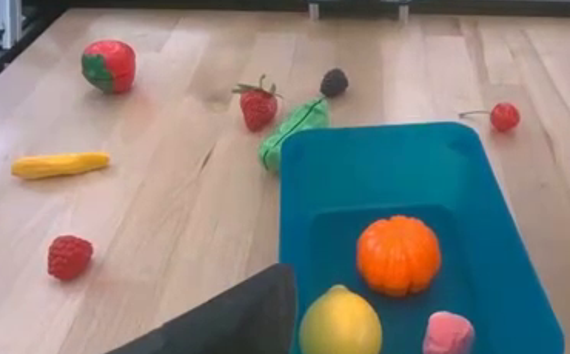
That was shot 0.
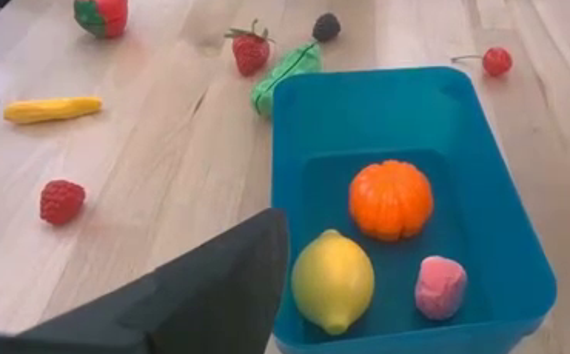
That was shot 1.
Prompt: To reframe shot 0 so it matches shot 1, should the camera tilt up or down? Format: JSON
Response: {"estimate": "down"}

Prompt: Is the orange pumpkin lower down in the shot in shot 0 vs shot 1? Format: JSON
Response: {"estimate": "yes"}

